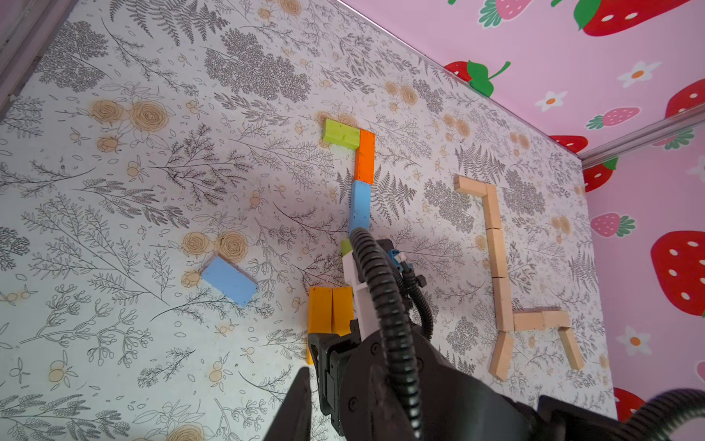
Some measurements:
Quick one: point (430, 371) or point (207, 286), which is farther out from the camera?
Point (207, 286).
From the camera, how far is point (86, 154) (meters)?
0.279 metres.
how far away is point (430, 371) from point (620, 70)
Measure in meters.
0.785 metres.
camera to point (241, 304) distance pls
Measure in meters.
0.298 metres.
